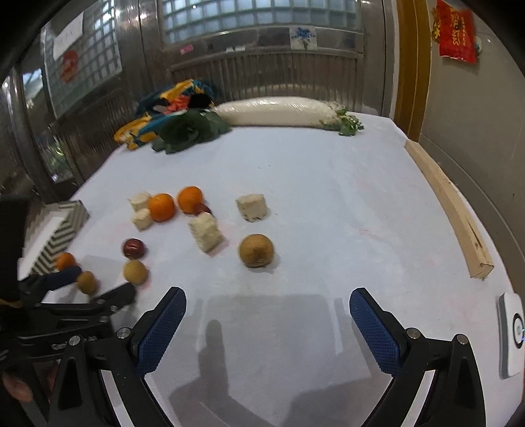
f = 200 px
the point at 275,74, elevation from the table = 4in
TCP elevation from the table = 1in
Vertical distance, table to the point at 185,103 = 3in
